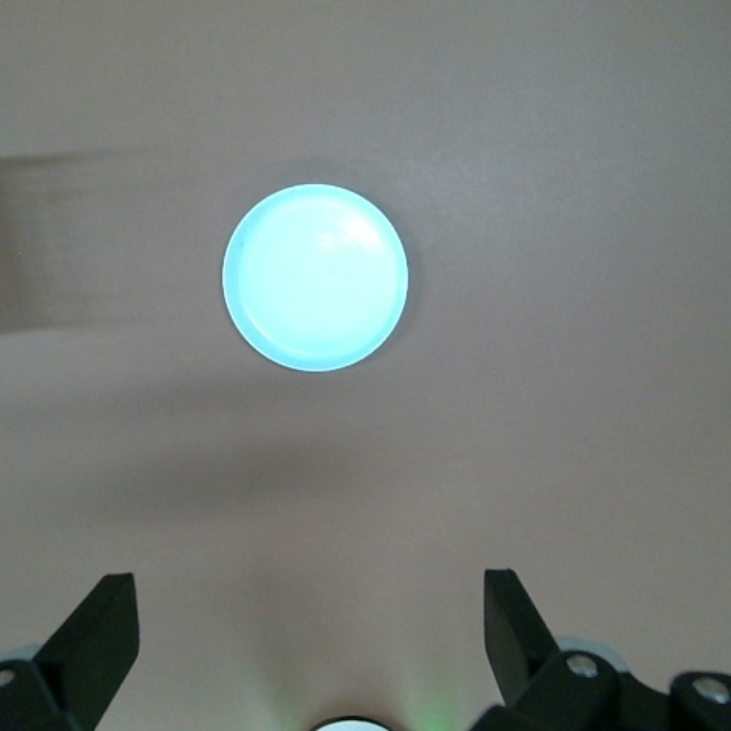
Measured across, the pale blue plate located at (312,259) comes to 18.5 cm.
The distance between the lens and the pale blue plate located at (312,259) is 59.7 cm.
